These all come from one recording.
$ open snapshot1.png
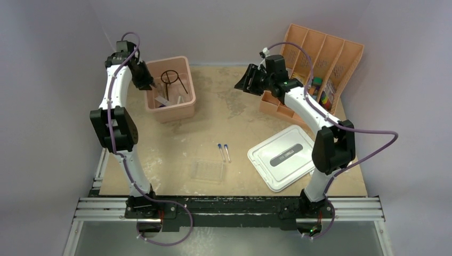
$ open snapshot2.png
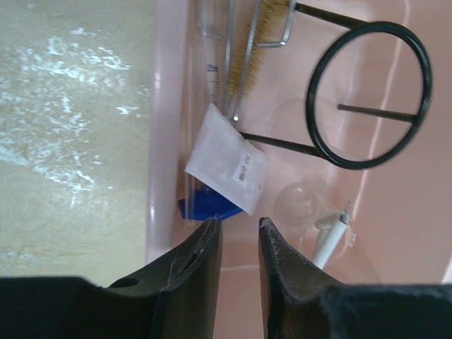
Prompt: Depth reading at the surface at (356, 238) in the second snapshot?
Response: 0.295 m

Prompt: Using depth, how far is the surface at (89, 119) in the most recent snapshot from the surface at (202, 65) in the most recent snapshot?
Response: 0.100 m

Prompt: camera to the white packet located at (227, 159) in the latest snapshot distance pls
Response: 0.240 m

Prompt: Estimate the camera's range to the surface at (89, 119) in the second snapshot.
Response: 0.255 m

